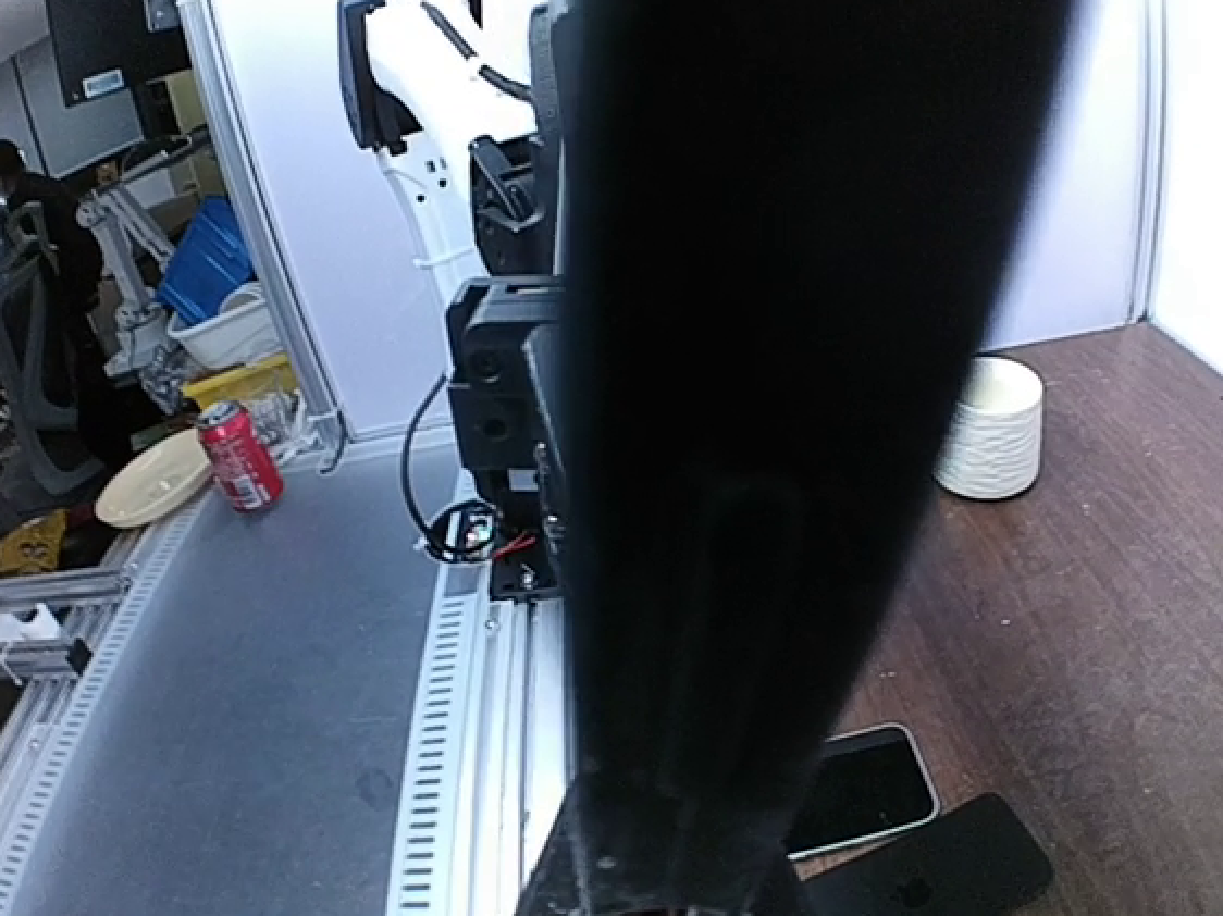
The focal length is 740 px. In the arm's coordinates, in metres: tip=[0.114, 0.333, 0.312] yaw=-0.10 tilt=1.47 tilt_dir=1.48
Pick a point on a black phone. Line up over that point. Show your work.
Black phone: at (873, 793)
Spot straight below the gripper: below the picture
Gap right in the picture ≈ 0.074 m
Gap up in the picture ≈ 0.165 m
Picture right, in the arm's axes = (cos(yaw), sin(yaw)) = (cos(-0.10), sin(-0.10)) = (0.995, -0.100)
Picture up, in the arm's axes = (-sin(yaw), cos(yaw)) = (0.100, 0.995)
Move = gap right · picture right + gap up · picture up = 0.074 · (0.995, -0.100) + 0.165 · (0.100, 0.995) = (0.090, 0.157) m
New position = tip + move = (0.114, 0.333) + (0.090, 0.157) = (0.204, 0.490) m
Length of the move = √(0.090² + 0.157²) = 0.181 m
Lined up before the move (within 0.02 m)? 0.181 ≥ 0.02, so no
